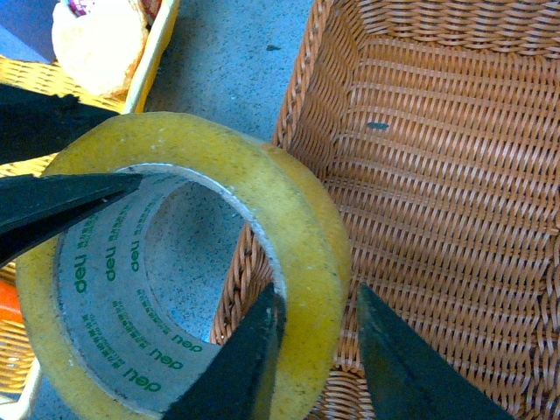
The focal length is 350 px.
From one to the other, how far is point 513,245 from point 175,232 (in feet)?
0.856

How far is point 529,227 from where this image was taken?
9.60 inches

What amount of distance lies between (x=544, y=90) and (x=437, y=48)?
0.281ft

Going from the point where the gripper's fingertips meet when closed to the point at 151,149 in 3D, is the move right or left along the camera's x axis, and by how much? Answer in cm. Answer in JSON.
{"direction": "left", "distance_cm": 4.6}

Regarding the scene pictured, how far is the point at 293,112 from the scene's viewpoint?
9.14 inches

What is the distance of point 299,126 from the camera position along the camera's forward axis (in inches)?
9.36

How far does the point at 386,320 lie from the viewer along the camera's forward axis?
0.269ft

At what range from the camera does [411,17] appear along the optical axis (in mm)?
275

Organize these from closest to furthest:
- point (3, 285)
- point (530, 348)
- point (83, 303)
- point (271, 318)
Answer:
point (271, 318) → point (83, 303) → point (530, 348) → point (3, 285)

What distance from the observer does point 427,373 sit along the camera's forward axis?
0.217 ft

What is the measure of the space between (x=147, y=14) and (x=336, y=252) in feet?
0.923

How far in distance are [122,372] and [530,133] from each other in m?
0.299

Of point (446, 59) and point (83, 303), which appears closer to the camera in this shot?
point (83, 303)

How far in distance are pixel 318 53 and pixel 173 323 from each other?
200 millimetres

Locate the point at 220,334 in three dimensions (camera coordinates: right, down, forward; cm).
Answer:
(-3.6, 7.3, 21.1)

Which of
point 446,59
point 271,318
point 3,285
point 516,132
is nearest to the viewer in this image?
point 271,318

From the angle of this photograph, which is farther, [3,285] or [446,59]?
[3,285]

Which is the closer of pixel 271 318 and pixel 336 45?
pixel 271 318

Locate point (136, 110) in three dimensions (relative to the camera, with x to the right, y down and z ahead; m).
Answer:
(-0.113, -0.081, 0.271)

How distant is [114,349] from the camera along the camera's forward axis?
0.405ft

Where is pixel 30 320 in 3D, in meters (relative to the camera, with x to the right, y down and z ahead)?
(-0.085, 0.036, 0.117)

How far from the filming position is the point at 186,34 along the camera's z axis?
33.4cm

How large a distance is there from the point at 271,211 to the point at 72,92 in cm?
33.0

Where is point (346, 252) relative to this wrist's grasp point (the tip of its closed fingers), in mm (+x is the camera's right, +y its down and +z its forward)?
(14, -10, 14)

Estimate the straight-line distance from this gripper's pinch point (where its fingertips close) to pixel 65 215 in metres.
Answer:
0.076

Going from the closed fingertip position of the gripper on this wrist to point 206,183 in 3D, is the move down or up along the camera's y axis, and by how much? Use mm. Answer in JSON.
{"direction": "up", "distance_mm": 31}

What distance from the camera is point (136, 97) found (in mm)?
259
